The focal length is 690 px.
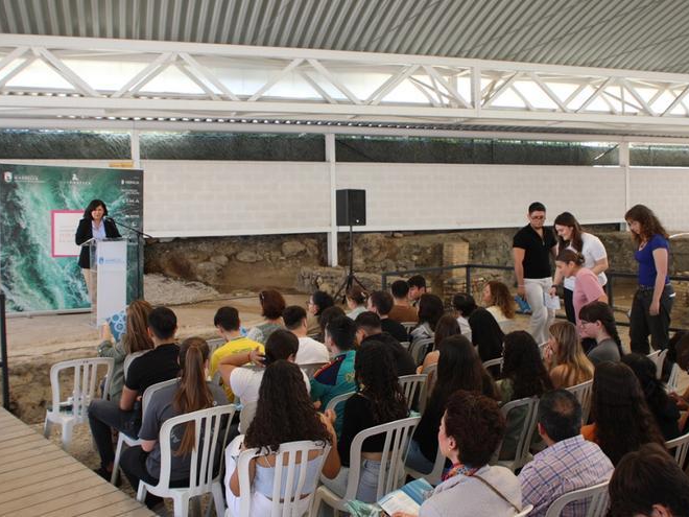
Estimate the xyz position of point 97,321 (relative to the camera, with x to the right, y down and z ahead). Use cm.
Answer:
(-252, 64, 713)

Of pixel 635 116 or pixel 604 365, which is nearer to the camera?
pixel 604 365

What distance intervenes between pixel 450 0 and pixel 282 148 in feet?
16.9

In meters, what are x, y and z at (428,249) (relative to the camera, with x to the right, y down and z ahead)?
(1.60, -0.18, 13.02)

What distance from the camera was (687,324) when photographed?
11.1 meters

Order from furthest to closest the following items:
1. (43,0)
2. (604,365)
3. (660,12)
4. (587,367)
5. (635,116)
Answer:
(635,116) > (660,12) > (43,0) > (587,367) > (604,365)

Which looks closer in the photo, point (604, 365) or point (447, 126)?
point (604, 365)

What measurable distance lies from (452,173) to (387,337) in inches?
385

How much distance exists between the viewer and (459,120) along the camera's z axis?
938 cm

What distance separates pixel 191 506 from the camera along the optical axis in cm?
377

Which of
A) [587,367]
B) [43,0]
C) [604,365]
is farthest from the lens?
[43,0]

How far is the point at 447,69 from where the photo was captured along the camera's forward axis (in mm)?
9527

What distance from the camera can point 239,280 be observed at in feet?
39.8

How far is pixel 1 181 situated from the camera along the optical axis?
7581 millimetres

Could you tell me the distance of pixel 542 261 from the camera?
597 centimetres

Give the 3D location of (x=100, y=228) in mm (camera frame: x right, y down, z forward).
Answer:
(-2545, -316, 7287)

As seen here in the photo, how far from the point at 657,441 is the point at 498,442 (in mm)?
703

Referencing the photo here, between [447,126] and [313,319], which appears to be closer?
[313,319]

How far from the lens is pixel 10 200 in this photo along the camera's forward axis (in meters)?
7.70

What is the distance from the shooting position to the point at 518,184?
13672 millimetres

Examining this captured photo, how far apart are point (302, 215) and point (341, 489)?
928 cm

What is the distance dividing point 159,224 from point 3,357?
5.87 m

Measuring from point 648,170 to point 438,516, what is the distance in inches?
577
